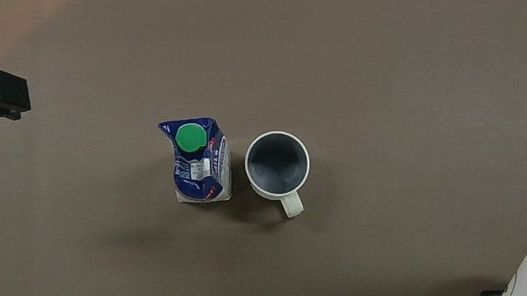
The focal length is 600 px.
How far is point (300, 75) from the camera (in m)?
0.877
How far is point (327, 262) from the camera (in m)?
0.844
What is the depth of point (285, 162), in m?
0.851
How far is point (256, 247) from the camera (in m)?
0.847
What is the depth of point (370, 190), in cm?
85.3
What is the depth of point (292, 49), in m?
0.879
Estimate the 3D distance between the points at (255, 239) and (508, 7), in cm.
50.2
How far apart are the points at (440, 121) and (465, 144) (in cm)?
4.9
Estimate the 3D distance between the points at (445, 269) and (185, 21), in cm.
51.4
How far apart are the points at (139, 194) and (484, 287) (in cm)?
50.0
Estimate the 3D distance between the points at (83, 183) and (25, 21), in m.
0.255
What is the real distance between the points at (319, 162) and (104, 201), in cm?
30.9
